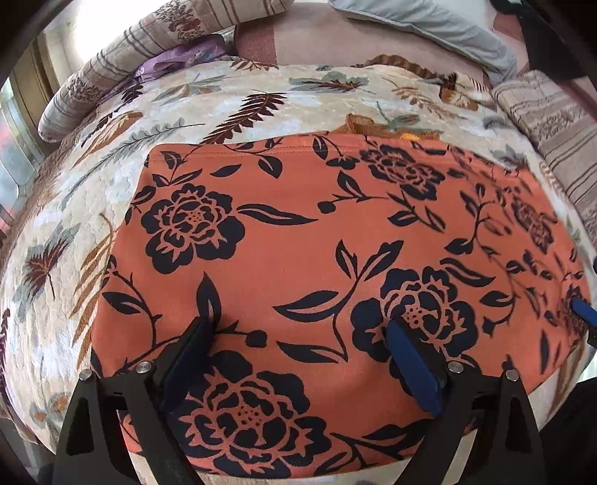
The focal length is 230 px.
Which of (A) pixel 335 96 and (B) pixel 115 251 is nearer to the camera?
(B) pixel 115 251

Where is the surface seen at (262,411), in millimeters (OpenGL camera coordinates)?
(-16, -69, -85)

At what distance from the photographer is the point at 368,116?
0.26 metres

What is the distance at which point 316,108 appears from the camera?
262 millimetres

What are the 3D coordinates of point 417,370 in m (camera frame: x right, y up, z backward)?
(0.047, -0.044, -0.072)

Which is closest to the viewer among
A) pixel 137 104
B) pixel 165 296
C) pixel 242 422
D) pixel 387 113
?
pixel 242 422

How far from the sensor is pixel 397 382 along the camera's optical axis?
0.289 feet

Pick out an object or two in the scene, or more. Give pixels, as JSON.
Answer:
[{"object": "cream leaf-patterned blanket", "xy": [93, 208]}, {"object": "purple cloth", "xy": [179, 60]}, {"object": "grey pillow", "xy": [440, 26]}]

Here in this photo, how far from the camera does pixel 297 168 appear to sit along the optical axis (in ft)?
0.56

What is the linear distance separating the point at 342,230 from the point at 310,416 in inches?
4.03

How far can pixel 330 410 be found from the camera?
0.08m

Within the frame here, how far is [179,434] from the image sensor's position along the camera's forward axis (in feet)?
0.25

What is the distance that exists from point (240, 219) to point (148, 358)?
10.0cm

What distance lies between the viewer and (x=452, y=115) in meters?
0.29

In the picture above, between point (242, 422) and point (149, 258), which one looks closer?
point (242, 422)

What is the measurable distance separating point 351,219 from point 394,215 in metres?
0.03

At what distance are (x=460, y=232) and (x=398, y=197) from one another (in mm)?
54

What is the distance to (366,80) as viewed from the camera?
0.34 m
